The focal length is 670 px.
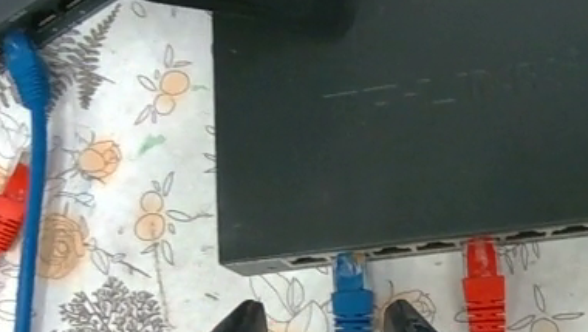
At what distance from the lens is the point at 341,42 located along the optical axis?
0.237 metres

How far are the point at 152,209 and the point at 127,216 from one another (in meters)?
0.011

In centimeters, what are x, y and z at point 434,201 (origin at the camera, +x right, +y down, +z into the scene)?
(4.5, 1.1, 21.2)

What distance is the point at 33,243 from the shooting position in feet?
0.858

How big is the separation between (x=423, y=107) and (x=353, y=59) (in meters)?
0.031

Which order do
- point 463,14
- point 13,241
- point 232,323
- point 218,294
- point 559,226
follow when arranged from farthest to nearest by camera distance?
point 13,241, point 218,294, point 463,14, point 559,226, point 232,323

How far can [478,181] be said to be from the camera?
0.209m

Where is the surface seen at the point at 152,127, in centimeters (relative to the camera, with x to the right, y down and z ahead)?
(-5.7, -1.5, 27.8)

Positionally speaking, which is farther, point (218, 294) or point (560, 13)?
point (218, 294)

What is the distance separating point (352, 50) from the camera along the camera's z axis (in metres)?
0.235

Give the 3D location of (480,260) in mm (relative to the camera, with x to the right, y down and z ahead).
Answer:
(59, 30, 209)

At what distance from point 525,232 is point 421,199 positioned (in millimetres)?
34

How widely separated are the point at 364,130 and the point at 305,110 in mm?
22

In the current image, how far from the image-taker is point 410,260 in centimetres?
23.0

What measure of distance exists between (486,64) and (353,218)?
0.066m

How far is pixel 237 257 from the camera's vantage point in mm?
223

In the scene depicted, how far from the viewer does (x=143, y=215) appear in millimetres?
266

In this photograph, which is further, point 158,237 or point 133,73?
point 133,73

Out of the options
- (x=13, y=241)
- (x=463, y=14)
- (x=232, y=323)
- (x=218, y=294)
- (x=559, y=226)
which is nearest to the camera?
(x=232, y=323)

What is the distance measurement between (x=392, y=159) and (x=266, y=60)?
0.060 m

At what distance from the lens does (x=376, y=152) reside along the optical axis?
22.0cm

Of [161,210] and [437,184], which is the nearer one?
[437,184]

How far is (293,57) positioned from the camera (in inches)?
9.46
